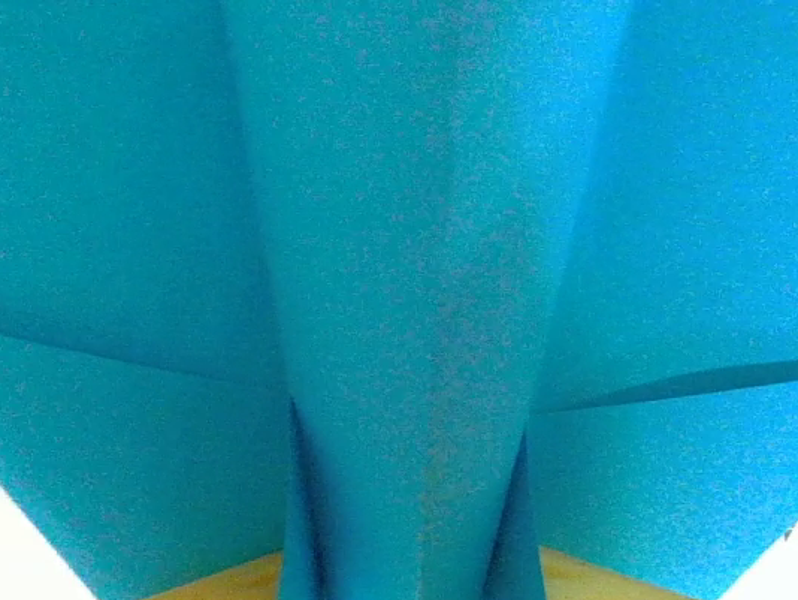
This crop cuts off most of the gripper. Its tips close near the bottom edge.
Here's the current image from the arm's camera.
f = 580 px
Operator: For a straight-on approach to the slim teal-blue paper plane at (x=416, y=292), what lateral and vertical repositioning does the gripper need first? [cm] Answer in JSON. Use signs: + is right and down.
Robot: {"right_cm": 0.1, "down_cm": -4.8}
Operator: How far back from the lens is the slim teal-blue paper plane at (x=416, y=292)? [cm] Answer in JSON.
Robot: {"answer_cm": 7.2}
